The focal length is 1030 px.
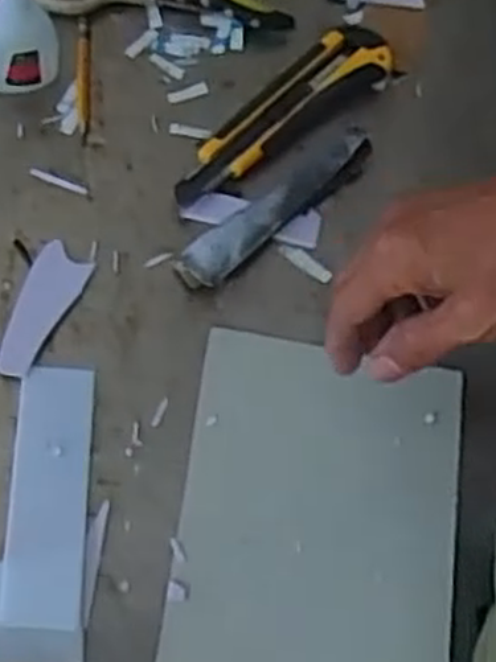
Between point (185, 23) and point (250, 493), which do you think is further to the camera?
point (185, 23)

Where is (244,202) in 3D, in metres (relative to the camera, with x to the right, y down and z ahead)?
(-0.003, -0.075, 0.594)

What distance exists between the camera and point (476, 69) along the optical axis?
0.655 m

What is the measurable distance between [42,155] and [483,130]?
0.882 feet

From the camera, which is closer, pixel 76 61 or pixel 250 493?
pixel 250 493

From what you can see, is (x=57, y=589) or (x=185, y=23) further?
(x=185, y=23)

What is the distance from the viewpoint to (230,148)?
0.597m

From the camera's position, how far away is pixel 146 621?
0.507 metres

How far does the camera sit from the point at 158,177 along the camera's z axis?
1.954 feet

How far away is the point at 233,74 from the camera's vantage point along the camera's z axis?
2.057ft

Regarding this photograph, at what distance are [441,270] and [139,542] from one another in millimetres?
202

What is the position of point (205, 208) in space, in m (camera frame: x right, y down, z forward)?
(-0.025, -0.071, 0.591)

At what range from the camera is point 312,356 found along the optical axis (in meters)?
0.570

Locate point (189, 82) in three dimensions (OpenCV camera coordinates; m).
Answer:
(-0.036, -0.153, 0.622)

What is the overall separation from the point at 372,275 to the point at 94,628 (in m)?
0.215

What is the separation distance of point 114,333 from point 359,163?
6.94 inches

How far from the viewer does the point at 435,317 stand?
1.529 feet

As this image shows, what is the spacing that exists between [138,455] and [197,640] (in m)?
0.095

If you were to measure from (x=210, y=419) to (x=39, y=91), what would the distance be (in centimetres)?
22.5

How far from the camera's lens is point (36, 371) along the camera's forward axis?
545mm

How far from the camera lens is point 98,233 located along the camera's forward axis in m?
0.581
